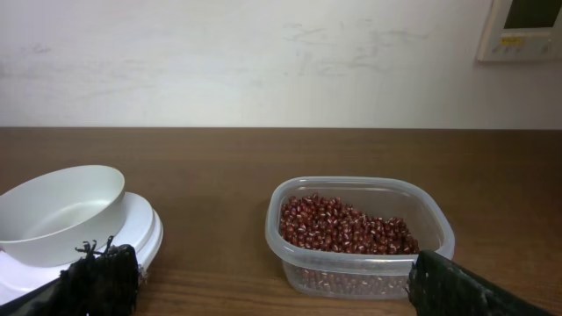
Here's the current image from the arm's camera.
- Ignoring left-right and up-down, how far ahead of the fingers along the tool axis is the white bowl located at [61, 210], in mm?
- 195 mm.
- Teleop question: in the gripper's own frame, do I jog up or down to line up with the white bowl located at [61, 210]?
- Down.
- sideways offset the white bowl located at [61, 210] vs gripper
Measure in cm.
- Left: 24.9 cm.
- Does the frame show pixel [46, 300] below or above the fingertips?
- Below.
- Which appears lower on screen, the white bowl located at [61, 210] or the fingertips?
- The fingertips.
